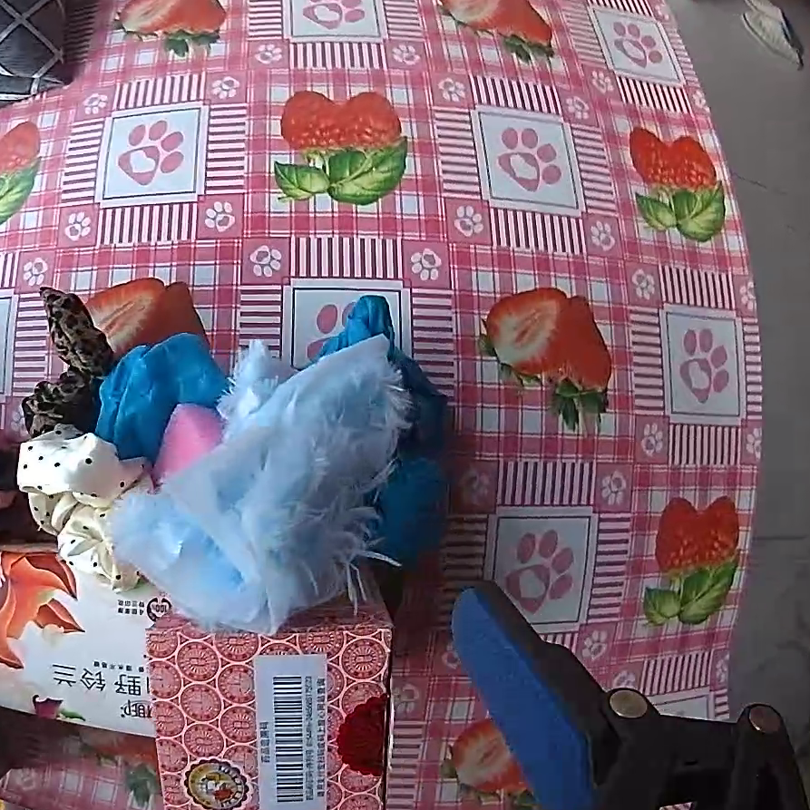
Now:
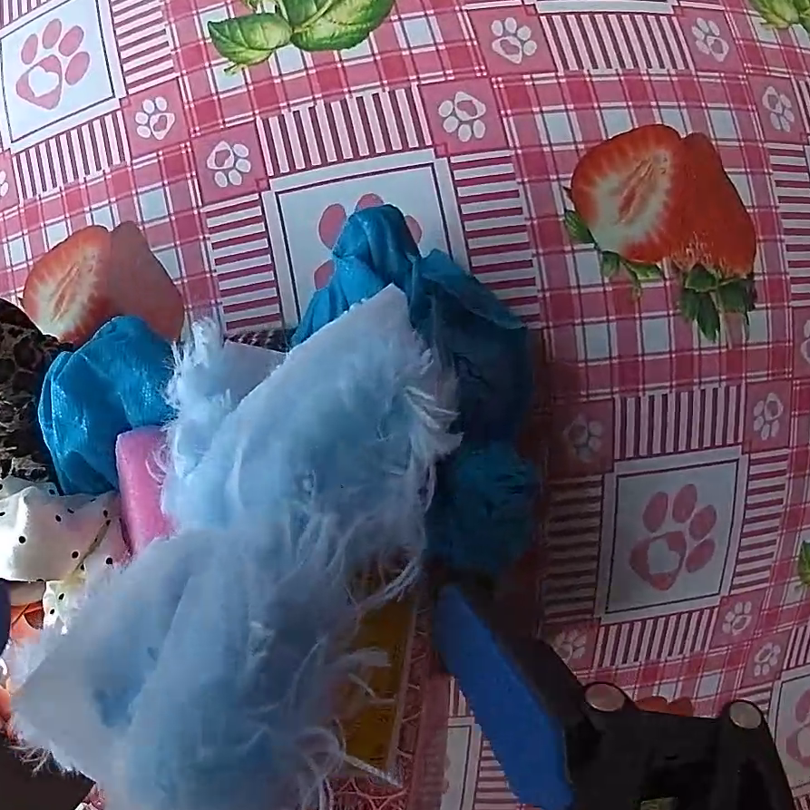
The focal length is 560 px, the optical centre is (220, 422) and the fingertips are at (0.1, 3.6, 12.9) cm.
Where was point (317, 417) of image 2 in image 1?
[340, 387]
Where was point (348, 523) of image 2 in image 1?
[355, 440]
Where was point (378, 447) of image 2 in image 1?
[367, 414]
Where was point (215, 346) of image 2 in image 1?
[266, 353]
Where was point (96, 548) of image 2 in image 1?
[135, 485]
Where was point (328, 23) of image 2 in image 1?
[354, 185]
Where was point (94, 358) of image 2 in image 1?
[172, 349]
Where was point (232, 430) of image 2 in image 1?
[289, 387]
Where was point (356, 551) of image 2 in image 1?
[356, 462]
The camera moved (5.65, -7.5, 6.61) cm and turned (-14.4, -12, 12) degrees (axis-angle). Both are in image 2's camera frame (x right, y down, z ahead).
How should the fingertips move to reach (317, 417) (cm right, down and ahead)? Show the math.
In image 1: (340, 387)
Lens distortion: small
Corrected for the turn = (340, 387) rotated by (14.4, 12, -12) degrees = (454, 191)
Parallax in y = 191 − 417 = -226 px
Pixels from centre = 191 − 422 = -231 px
Depth = (focal length × move down − pixels from centre × move ahead) / parallax = (560 × (-7.5) − (-231) × 6.61) / (-226) = (-4200 − (-1526.91)) / (-226) = -2673.09 / (-226) = 11.8 cm
Right of the camera = (x − centre x) × depth / focal length = (317 − 220) × 11.8 / 560 = 2.0 cm
Down from the camera = (y − centre y) × depth / focal length = (417 − 422) × 11.8 / 560 = -0.1 cm
From the fingertips = (right, down, depth) − fingertips = (2.0, -0.1, 11.8) − (0.1, 3.6, 12.9) = (1.9, -3.7, -1.1) cm
Would the fingertips close on that exact spot? no
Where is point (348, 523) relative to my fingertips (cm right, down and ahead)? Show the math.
In image 1: (355, 440)
Lens distortion: small
Corrected for the turn = (355, 440) rotated by (14.4, 12, -12) degrees = (479, 248)
Parallax in y = 248 − 523 = -275 px
Pixels from centre = 248 − 422 = -174 px
Depth = (focal length × move down − pixels from centre × move ahead) / parallax = (560 × (-7.5) − (-174) × 6.61) / (-275) = (-4200 − (-1150.14)) / (-275) = -3049.86 / (-275) = 11.1 cm
Right of the camera = (x − centre x) × depth / focal length = (348 − 220) × 11.1 / 560 = 2.5 cm
Down from the camera = (y − centre y) × depth / focal length = (523 − 422) × 11.1 / 560 = 2.0 cm
From the fingertips = (right, down, depth) − fingertips = (2.5, 2.0, 11.1) − (0.1, 3.6, 12.9) = (2.4, -1.6, -1.8) cm
Would the fingertips close on that exact spot? no
